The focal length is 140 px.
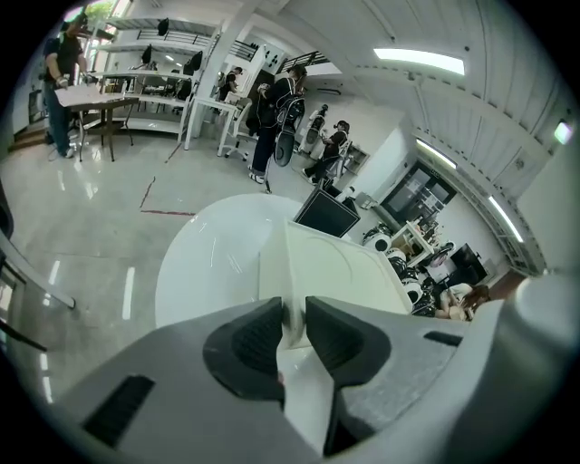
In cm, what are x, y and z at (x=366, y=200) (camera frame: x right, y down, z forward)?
(228.7, -89.8, 378.3)

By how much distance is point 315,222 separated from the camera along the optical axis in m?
0.237

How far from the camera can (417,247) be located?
7.999 ft

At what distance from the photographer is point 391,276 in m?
0.224

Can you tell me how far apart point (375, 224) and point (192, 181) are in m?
4.217

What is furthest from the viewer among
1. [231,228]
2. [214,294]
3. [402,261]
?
[402,261]

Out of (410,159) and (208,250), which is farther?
(410,159)

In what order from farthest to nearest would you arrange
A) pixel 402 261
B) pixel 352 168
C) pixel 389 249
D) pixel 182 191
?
pixel 352 168 > pixel 389 249 > pixel 402 261 > pixel 182 191

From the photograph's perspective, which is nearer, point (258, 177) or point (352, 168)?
point (258, 177)

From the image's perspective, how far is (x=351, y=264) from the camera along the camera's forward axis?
0.635 feet

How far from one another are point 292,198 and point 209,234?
1913 millimetres

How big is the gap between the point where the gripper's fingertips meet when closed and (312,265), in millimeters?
43

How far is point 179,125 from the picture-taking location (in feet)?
4.795

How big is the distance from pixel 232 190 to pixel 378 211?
533.6 cm

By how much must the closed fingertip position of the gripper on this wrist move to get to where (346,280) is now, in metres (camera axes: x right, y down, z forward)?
(0.059, 0.007, 0.043)

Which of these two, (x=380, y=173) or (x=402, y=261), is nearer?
(x=402, y=261)

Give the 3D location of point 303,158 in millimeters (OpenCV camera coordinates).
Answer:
(360, -2121, 3727)

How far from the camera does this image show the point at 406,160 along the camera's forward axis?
11.564 ft

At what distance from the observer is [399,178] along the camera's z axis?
13.813 ft

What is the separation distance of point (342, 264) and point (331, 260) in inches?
0.84

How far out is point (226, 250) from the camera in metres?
0.190

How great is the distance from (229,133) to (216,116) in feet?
8.422

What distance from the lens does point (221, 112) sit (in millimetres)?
2893

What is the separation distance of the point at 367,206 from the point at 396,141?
82.61 inches

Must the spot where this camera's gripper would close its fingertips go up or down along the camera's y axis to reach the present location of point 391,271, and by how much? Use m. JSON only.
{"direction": "down", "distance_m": 0.028}

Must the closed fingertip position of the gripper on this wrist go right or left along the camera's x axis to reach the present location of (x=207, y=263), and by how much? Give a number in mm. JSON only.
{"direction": "left", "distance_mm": 119}

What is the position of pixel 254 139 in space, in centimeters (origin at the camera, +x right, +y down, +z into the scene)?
(-57.5, -143.6, 187.9)
